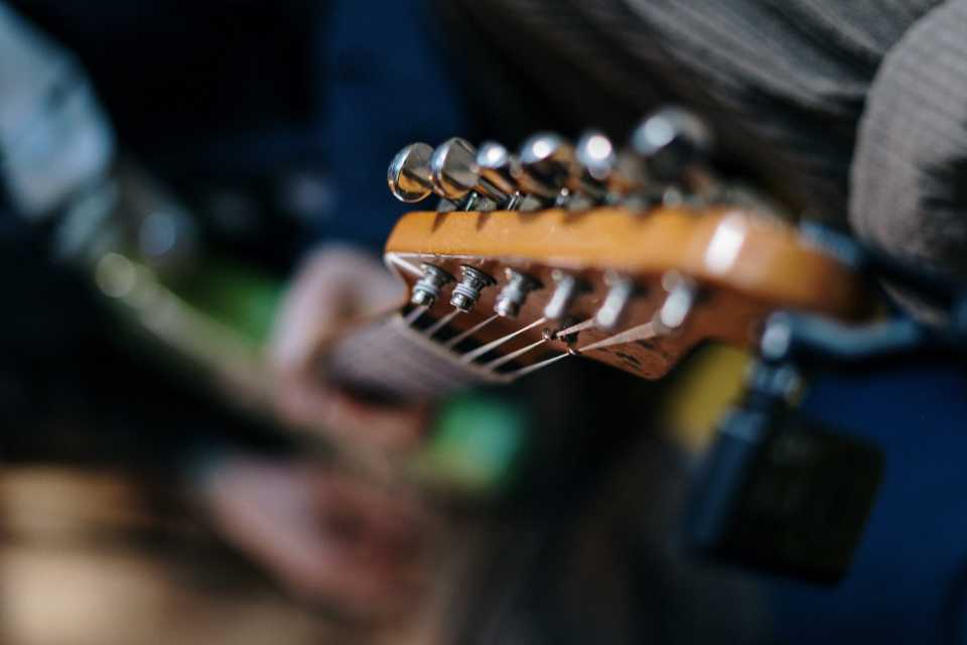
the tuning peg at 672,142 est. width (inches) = 0.7
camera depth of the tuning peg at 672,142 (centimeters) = 26.5
